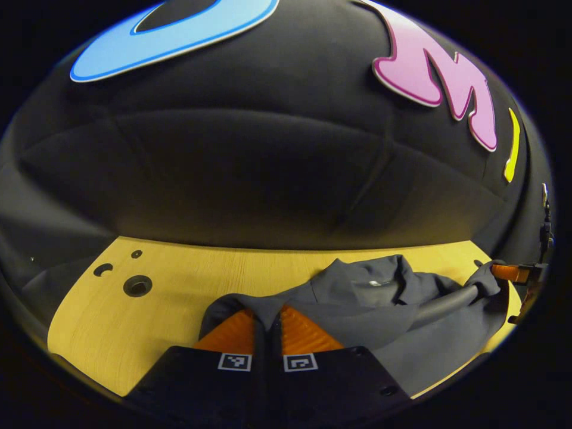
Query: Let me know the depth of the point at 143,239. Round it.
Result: I'd say 31 centimeters.
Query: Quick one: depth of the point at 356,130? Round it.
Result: Roughly 19 centimeters.
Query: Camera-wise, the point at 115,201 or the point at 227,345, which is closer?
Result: Looks like the point at 227,345.
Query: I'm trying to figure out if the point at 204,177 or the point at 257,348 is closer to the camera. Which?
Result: Going with the point at 257,348.
